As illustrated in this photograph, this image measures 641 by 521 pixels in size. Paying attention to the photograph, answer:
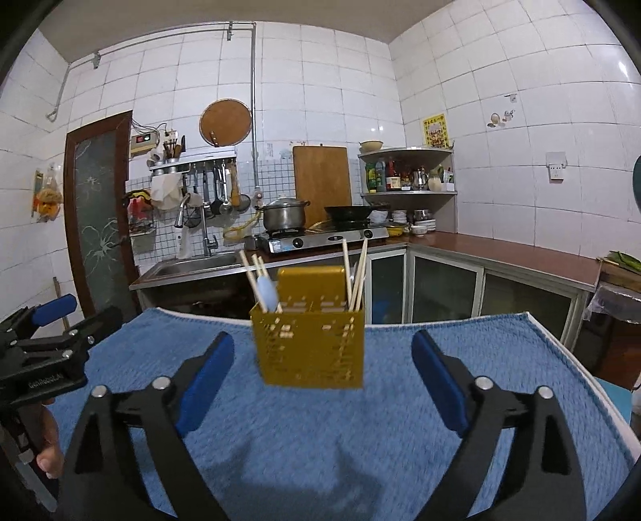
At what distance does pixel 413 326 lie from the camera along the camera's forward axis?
0.482m

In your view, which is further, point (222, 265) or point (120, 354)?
point (222, 265)

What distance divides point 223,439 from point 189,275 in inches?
35.74

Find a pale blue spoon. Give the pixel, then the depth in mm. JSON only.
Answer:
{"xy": [268, 292], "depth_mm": 361}

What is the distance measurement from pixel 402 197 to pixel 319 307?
5.784ft

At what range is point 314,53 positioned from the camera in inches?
58.98

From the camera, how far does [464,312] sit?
1085 mm

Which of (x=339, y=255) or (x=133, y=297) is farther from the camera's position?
(x=133, y=297)

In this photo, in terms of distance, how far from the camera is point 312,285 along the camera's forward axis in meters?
0.374

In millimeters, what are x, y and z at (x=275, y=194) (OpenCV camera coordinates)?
(-313, -474, 1633)

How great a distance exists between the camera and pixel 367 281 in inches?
53.59

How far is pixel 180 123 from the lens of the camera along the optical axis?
127.8cm

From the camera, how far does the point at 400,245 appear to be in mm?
1394

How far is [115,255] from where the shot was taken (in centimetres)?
126.4

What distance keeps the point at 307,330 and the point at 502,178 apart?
159.6 centimetres

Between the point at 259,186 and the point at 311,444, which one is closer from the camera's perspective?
the point at 311,444

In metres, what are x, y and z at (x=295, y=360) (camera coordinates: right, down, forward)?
(-0.037, 0.135, 0.324)

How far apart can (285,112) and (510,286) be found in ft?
5.761
